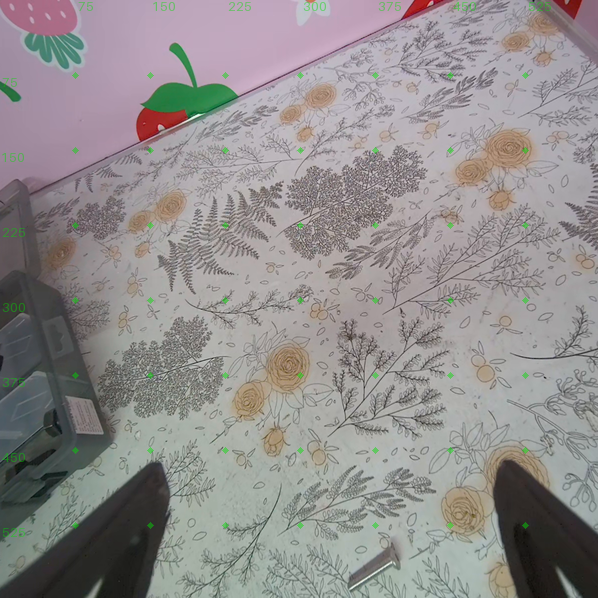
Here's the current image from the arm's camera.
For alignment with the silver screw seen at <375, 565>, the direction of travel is right.
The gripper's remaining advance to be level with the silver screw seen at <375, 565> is six centimetres.
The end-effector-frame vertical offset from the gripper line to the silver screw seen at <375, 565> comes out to sixteen centimetres down.
